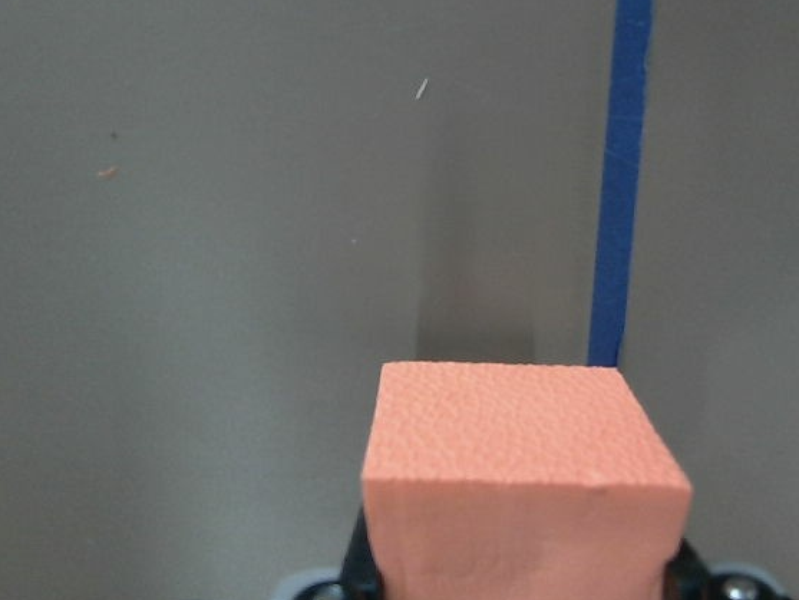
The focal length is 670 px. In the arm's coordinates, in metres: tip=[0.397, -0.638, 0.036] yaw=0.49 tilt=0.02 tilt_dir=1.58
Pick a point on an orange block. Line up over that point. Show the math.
Orange block: at (527, 493)
Spot straight below the gripper: (507, 527)
Gap right in the image ≈ 0.002 m
Gap up in the image ≈ 0.026 m
Image right, in the arm's axes = (cos(yaw), sin(yaw)) = (cos(0.49), sin(0.49)) = (0.882, 0.471)
Image up, in the arm's axes = (-sin(yaw), cos(yaw)) = (-0.471, 0.882)
Move = gap right × image right + gap up × image up = 0.002 × (0.882, 0.471) + 0.026 × (-0.471, 0.882) = (-0.010, 0.024) m
New position = tip + move = (0.397, -0.638) + (-0.010, 0.024) = (0.387, -0.614) m
Distance to move = √((-0.010)² + 0.024²) = 0.026 m
Lined up before the move (within 0.02 m)? 0.026 ≥ 0.02, so no
